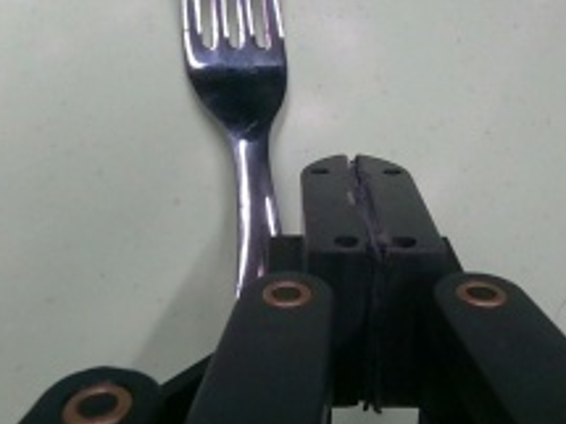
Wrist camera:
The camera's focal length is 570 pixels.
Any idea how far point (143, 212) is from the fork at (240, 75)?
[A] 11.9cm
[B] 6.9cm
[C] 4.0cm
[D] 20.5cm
C

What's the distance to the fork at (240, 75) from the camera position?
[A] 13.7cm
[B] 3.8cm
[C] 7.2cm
A

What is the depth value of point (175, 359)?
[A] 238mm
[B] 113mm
B

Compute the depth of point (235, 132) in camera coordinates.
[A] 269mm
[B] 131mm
B

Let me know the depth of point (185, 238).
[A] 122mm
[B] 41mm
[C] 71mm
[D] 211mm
A

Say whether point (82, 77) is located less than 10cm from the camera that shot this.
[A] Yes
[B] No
B

